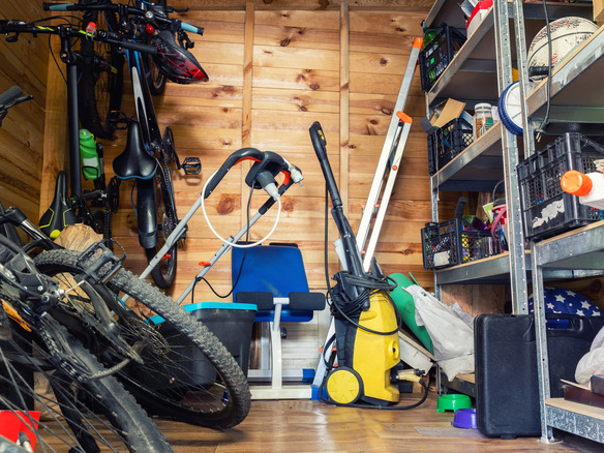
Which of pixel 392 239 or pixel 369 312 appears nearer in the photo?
pixel 369 312

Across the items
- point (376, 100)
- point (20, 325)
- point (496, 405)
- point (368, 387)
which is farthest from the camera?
point (376, 100)

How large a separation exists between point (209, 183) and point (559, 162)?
110 centimetres

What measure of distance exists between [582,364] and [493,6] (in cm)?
129

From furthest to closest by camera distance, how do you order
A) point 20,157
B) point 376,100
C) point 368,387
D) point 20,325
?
point 376,100 → point 20,157 → point 368,387 → point 20,325

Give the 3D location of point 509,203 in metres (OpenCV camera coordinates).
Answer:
(0.69, -0.08, 1.78)

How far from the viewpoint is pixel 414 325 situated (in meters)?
2.43

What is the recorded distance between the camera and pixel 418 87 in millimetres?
3243

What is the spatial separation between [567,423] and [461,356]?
2.74 ft

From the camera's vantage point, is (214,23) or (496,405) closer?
(496,405)

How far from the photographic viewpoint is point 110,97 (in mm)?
2964

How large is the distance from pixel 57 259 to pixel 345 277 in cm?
125

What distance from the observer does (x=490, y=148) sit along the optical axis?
2.18 meters

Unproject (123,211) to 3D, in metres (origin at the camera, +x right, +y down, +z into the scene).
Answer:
(-0.93, -0.08, 2.95)

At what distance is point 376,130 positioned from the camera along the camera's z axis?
3.11 meters

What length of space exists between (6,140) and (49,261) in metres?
1.69

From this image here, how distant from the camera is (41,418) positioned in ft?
5.39

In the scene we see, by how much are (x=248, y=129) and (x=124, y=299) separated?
182 cm

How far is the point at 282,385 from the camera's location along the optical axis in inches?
101

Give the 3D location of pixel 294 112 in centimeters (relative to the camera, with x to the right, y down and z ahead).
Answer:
(-4, -64, 310)

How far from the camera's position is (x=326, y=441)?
145 cm

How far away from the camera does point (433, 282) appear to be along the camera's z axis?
117 inches

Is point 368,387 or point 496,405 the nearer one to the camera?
point 496,405
